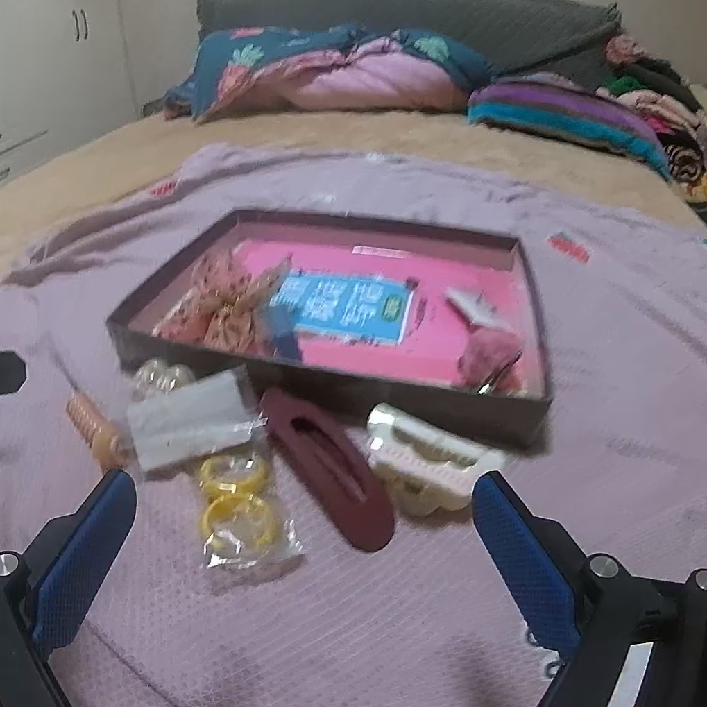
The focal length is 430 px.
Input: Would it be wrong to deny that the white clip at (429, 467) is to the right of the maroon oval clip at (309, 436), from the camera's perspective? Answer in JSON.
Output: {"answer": "yes"}
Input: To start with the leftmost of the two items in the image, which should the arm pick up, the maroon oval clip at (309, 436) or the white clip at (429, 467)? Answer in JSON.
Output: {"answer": "the maroon oval clip"}
